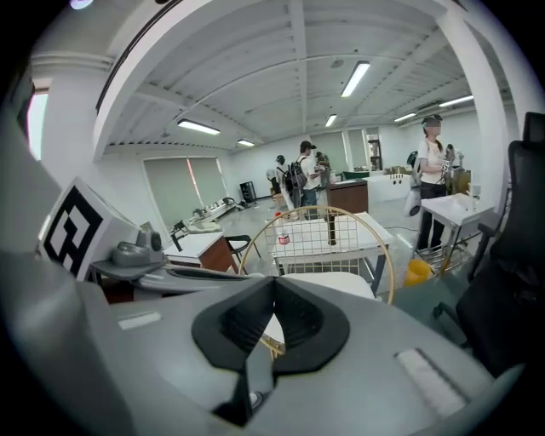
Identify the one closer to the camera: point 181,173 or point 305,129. point 181,173
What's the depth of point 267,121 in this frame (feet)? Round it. 12
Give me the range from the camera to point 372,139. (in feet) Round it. 14
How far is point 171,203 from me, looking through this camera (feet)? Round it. 10
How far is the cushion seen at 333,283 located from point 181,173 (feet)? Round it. 16
